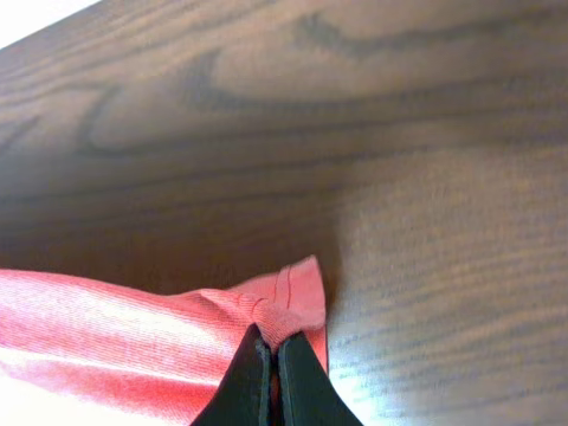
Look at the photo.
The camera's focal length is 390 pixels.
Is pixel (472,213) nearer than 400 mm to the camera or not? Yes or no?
Yes

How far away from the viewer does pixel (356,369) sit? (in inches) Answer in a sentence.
From the lens, pixel (356,369) is about 7.8 in away.

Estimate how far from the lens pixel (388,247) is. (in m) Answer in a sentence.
The camera is separated from pixel (388,247) by 0.194 m.

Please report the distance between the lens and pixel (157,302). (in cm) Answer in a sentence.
The camera sees pixel (157,302) at a depth of 17.4 cm.

